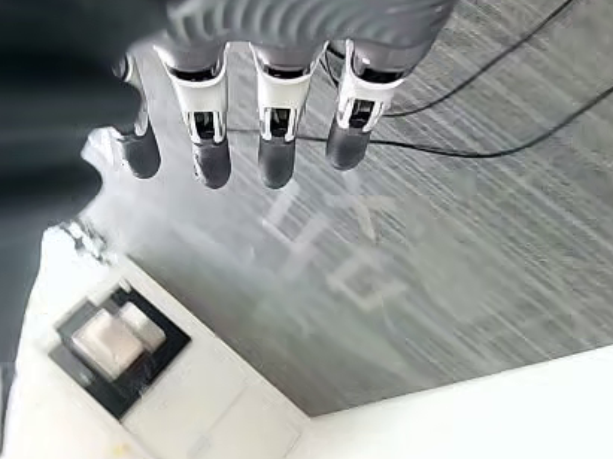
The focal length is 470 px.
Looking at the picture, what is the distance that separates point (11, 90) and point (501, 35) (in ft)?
2.73

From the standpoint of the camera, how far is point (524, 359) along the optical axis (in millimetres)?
1267

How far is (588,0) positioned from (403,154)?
41.2 cm

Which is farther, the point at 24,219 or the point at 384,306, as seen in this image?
the point at 384,306

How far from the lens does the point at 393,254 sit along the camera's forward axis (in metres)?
1.27

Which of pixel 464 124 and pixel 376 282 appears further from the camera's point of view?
pixel 376 282

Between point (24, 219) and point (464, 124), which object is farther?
point (464, 124)

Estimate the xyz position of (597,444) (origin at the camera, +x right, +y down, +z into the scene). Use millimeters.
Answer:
(482, 363, 856)

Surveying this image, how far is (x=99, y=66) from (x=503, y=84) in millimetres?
853

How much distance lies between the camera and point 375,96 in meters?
0.15

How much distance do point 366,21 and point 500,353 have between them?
135.1 centimetres

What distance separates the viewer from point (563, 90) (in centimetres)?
77.2

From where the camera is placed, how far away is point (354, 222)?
128.6 cm

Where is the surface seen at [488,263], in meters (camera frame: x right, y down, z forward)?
(0.395, 0.076, 1.103)

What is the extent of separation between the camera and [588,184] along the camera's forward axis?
85.2 cm

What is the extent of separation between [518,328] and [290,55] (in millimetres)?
1203

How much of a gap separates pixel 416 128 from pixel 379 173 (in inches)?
6.46

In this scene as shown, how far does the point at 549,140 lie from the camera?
2.752 feet

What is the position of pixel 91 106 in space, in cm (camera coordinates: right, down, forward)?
(-3.0, -1.7, 6.4)

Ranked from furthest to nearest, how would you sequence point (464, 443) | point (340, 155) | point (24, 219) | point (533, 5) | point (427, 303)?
point (427, 303) → point (464, 443) → point (533, 5) → point (340, 155) → point (24, 219)

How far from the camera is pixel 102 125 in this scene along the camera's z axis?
69mm

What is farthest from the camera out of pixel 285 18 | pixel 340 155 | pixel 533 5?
pixel 533 5

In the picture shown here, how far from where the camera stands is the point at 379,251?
1.30 metres
